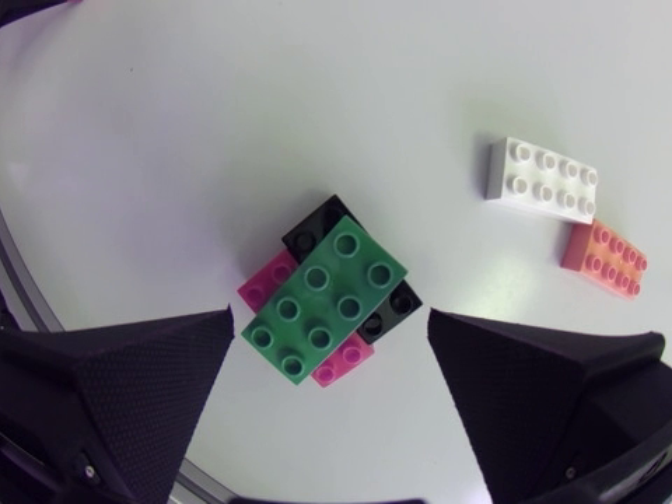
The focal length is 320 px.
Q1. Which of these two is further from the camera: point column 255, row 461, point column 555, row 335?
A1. point column 255, row 461

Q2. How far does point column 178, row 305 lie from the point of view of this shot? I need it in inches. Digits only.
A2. 6.4

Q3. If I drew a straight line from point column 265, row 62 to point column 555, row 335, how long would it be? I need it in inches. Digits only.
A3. 6.9

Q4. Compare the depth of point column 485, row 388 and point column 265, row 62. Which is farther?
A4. point column 265, row 62

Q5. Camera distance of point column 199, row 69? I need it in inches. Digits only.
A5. 5.9

